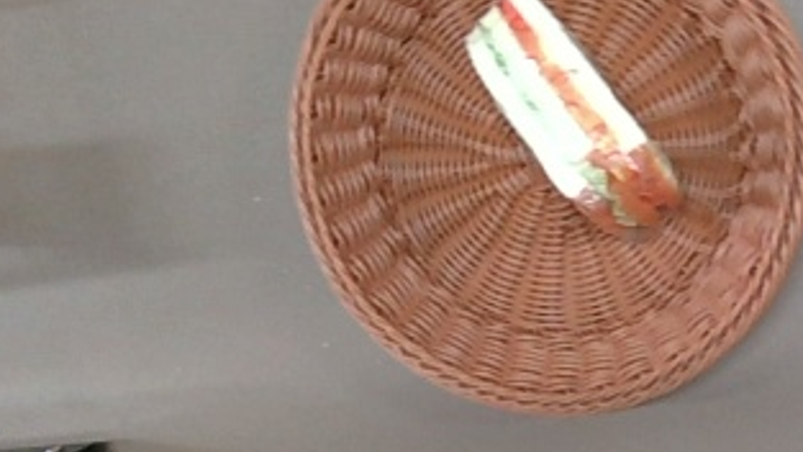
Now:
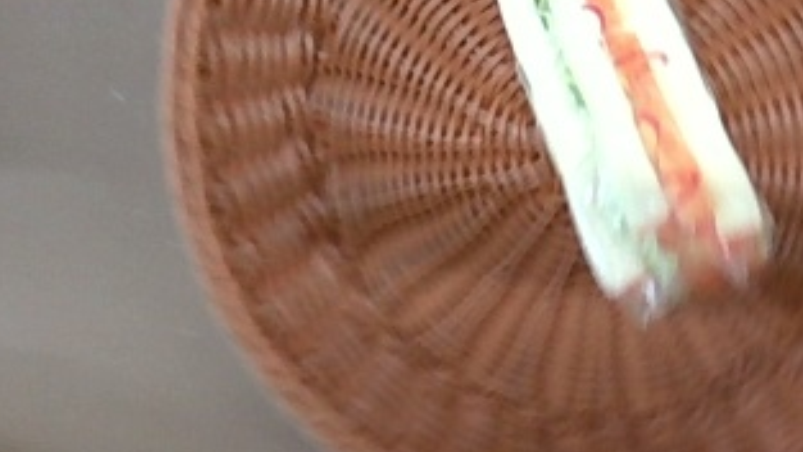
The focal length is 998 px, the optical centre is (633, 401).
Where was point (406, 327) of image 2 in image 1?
[468, 299]
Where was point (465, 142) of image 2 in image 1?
[478, 167]
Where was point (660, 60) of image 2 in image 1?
[574, 73]
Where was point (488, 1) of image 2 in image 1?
[473, 77]
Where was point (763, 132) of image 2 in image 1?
[658, 114]
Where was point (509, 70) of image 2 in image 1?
[495, 115]
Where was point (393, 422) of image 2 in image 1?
[470, 358]
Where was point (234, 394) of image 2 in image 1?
[363, 378]
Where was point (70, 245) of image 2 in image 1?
[242, 304]
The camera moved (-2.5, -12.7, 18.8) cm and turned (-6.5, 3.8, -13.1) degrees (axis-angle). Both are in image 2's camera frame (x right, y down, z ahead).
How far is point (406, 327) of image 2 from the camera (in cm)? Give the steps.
In image 1: (468, 299)
Lens distortion: small
With the camera's turn undone = (468, 299) rotated by (6.5, -3.8, 13.1) degrees = (437, 138)
Parallax in y = 138 − 327 = -189 px
Pixels from centre = 138 − 401 = -263 px
Depth = (focal length × move down − pixels from centre × move ahead) ÷ parallax = (998 × (-12.7) − (-263) × 18.8) ÷ (-189) = (-12674.6 − (-4944.4)) ÷ (-189) = -7730.2 ÷ (-189) = 40.9 cm
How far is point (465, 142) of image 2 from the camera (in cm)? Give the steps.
In image 1: (478, 167)
Lens distortion: small
With the camera's turn undone = (478, 167) rotated by (6.5, -3.8, 13.1) degrees = (476, 3)
Parallax in y = 3 − 142 = -139 px
Pixels from centre = 3 − 401 = -398 px
Depth = (focal length × move down − pixels from centre × move ahead) ÷ parallax = (998 × (-12.7) − (-398) × 18.8) ÷ (-139) = (-12674.6 − (-7482.4)) ÷ (-139) = -5192.2 ÷ (-139) = 37.4 cm
